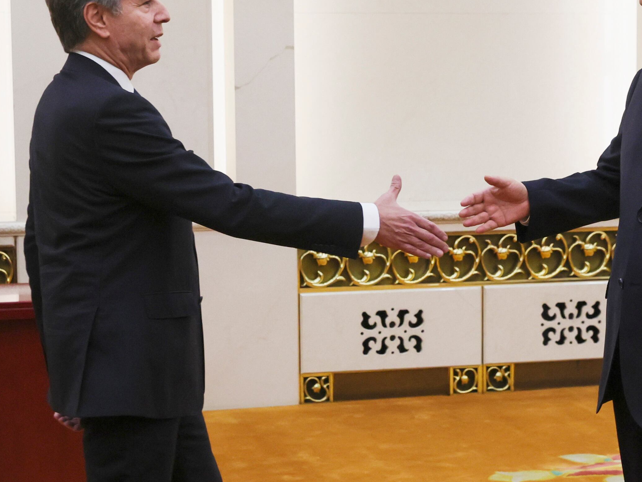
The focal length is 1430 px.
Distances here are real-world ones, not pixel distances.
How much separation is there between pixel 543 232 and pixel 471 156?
449 cm

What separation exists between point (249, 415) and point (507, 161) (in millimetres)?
2021

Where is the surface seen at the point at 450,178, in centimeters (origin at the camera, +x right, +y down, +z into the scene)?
(67, -33, 743)

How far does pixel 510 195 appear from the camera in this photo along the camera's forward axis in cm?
298

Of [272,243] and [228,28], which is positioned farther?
[228,28]

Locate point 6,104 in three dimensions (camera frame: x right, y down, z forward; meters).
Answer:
(-1.47, -0.64, 6.95)

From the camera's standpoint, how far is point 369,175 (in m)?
7.36

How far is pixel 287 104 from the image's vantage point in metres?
6.78

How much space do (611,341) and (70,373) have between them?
1.02 m

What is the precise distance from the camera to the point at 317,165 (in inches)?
287

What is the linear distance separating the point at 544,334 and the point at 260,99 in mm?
1798

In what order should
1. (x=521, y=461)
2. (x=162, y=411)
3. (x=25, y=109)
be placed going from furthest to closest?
(x=25, y=109)
(x=521, y=461)
(x=162, y=411)

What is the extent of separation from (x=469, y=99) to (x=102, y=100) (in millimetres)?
4934

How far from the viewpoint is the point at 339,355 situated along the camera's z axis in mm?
6822

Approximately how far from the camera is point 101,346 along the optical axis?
2664mm

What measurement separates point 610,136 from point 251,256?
6.83 feet

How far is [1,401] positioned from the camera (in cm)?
484

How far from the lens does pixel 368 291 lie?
269 inches

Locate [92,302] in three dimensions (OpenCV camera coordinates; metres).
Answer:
(-0.42, 0.11, 2.67)

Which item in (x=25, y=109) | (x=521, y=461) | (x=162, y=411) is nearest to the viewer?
(x=162, y=411)

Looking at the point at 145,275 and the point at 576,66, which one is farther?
the point at 576,66

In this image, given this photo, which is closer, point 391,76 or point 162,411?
point 162,411

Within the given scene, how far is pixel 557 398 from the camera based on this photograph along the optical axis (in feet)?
22.1
